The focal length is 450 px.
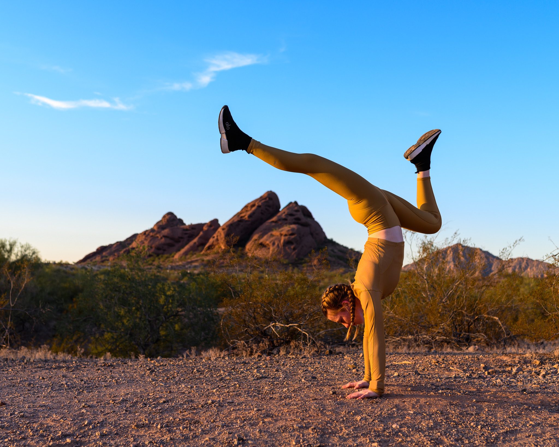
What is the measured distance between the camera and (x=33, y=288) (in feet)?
71.7

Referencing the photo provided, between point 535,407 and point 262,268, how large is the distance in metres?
8.23

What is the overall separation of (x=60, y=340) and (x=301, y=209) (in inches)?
1633

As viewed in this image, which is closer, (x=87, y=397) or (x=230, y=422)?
(x=230, y=422)

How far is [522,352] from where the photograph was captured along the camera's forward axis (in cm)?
806

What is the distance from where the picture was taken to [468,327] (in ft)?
35.1

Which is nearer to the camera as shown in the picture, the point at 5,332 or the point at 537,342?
the point at 537,342

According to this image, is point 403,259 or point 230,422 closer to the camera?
point 230,422

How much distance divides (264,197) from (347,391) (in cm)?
5651

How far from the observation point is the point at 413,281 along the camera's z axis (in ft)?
38.4

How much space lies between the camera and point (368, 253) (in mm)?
4316

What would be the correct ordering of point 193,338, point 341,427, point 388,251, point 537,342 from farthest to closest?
point 193,338 → point 537,342 → point 388,251 → point 341,427

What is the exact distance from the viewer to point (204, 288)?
658 inches

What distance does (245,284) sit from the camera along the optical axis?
10.9 meters

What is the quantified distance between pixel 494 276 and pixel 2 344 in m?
13.6

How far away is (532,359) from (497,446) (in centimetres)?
435

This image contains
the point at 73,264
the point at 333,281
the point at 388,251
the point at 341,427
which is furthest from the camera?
the point at 73,264

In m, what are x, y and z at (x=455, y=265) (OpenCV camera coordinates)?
(4.57, 1.08, 11.78)

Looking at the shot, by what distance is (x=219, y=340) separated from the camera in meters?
14.0

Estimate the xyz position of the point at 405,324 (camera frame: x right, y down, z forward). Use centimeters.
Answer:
(299, 241, 1077)

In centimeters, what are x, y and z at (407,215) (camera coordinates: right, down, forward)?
(128, -8, 455)

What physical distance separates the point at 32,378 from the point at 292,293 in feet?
17.7

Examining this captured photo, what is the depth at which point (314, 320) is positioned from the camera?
9.74 meters
